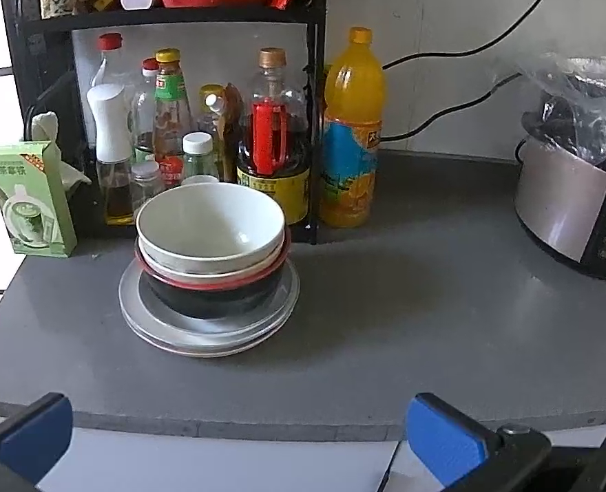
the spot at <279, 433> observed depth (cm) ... 49.0
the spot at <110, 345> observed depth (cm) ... 54.2
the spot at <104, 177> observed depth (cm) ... 67.1
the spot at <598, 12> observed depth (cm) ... 72.5
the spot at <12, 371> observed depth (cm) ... 49.4
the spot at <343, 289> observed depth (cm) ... 65.0
